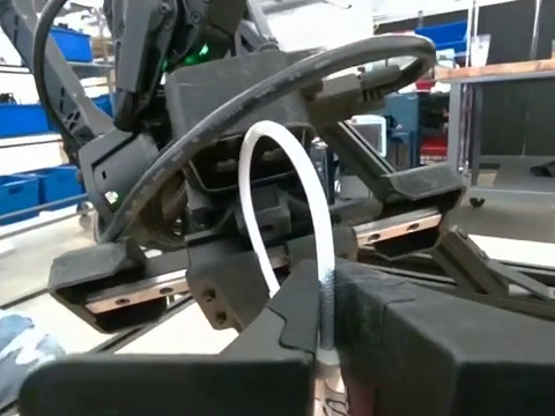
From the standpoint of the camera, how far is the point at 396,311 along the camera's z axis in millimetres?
58

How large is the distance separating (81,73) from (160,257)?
3.580 metres

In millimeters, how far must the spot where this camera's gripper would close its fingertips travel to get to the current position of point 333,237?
44

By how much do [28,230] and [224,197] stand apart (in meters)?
3.172

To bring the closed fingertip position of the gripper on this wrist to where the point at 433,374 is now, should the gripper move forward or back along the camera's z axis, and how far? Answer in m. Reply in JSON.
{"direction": "back", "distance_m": 0.065}

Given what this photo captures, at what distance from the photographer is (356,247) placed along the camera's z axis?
0.156 m

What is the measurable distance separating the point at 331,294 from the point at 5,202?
3.096m

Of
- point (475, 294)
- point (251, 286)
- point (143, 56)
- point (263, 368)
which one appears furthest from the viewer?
point (475, 294)

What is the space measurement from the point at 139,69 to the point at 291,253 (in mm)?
128

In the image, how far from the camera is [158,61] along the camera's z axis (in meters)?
0.198

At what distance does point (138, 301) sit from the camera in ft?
0.533

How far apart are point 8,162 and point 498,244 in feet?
10.721

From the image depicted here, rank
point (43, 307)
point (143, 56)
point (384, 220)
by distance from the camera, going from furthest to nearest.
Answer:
point (43, 307), point (143, 56), point (384, 220)

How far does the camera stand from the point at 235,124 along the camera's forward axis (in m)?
0.124

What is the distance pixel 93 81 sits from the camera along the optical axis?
10.940 ft

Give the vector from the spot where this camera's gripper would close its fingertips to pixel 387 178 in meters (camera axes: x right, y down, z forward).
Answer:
(0.037, -0.032, 0.054)

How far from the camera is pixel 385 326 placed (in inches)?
2.38

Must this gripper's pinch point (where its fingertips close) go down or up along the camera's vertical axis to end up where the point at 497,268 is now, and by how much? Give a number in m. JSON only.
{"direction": "down", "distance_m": 0.025}

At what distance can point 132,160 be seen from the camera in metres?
0.225

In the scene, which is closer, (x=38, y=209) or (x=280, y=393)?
(x=280, y=393)

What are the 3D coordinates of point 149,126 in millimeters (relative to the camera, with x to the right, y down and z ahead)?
(-76, -49, 224)

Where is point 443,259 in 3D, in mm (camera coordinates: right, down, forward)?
(126, 39, 283)

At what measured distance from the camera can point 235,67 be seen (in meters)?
0.133

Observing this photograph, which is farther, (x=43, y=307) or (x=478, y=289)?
(x=43, y=307)

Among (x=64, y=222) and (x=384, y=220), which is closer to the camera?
(x=384, y=220)

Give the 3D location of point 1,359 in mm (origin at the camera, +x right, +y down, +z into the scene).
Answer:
(-365, 201, 493)
